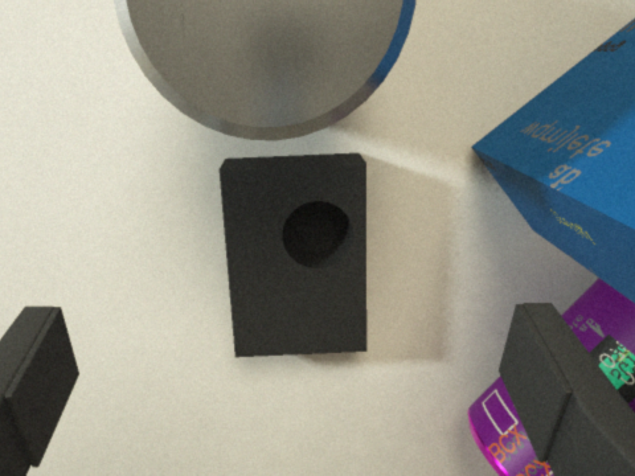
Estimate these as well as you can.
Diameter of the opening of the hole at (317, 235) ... 3.1 centimeters
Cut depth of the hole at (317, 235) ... 2.1 centimeters
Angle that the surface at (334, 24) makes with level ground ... 0°
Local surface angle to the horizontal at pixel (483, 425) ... 85°
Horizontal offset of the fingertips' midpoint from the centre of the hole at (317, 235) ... 1.8 centimeters
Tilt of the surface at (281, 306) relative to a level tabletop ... 0°
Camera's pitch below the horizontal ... 71°
